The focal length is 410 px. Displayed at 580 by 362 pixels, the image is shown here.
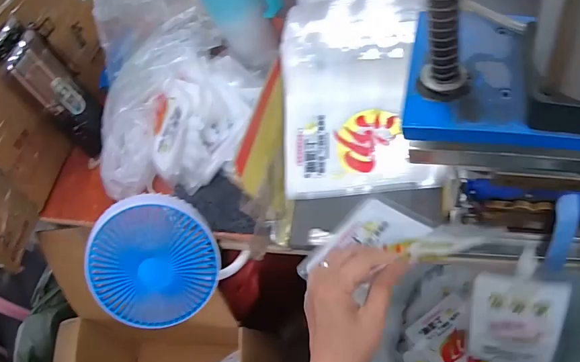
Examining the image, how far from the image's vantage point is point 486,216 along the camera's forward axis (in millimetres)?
394

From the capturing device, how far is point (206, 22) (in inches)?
27.36

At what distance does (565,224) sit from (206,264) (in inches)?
16.08

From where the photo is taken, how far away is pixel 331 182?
19.02 inches

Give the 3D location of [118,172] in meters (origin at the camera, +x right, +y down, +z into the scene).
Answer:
(-0.276, -0.019, 0.613)

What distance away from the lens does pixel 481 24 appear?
27.2cm

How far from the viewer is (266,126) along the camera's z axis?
50.8 centimetres

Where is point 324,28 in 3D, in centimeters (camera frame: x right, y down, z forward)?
(3.6, -20.3, 52.8)

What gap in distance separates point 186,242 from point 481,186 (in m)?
0.337

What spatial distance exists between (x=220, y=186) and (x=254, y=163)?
0.104 m

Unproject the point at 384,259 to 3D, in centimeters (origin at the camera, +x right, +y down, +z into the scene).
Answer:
(7.8, 6.5, 33.2)

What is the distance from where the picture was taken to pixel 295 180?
49.1 cm

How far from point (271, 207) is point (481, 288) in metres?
0.268

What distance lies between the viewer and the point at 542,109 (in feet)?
0.663

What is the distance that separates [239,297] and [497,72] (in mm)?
698

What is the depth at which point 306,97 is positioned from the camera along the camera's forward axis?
52.0 cm

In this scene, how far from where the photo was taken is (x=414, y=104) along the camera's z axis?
0.253m
